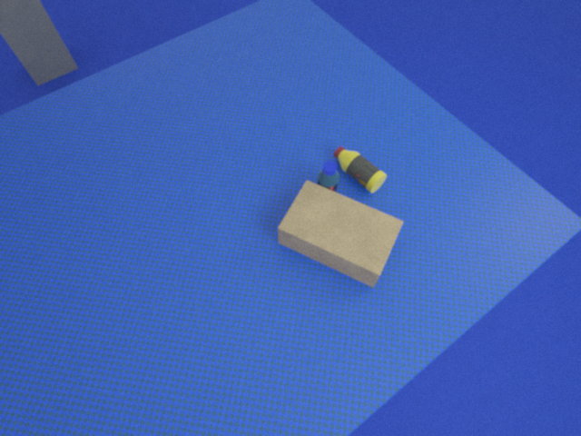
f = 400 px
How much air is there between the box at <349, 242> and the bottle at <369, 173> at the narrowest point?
71 millimetres
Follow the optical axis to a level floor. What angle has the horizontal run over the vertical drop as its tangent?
29 degrees
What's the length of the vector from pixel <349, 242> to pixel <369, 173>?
197 millimetres
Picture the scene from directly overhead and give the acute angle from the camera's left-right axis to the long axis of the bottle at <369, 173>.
47 degrees
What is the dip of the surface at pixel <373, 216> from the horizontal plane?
0 degrees
